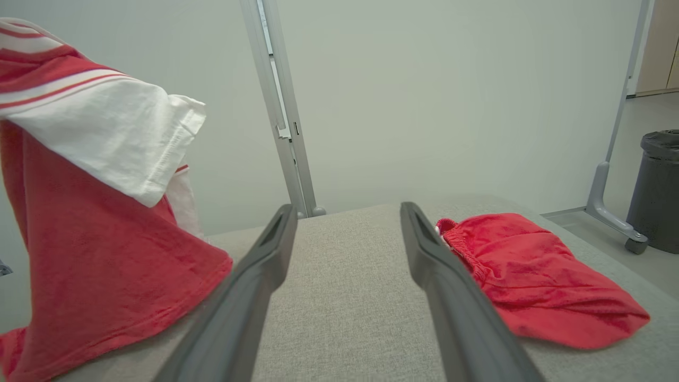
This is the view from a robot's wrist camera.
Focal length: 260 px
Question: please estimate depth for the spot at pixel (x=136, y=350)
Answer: Approx. 0.259 m.

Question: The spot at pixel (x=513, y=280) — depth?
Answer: Approx. 0.241 m.

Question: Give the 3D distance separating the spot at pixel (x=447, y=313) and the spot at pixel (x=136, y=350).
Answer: Approx. 0.333 m.

